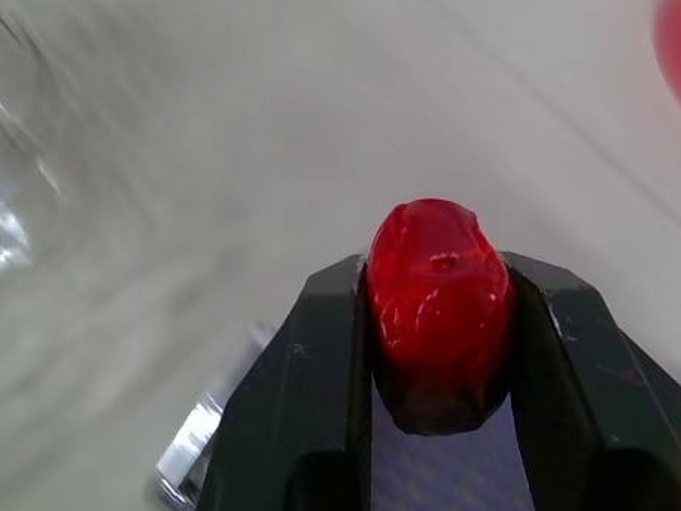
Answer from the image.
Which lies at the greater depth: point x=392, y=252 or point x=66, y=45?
Point x=66, y=45 lies farther out.
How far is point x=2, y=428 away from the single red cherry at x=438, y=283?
About 19.6 cm apart.
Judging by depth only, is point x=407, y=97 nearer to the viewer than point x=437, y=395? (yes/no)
No.
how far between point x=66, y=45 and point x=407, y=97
15.7 cm or so.
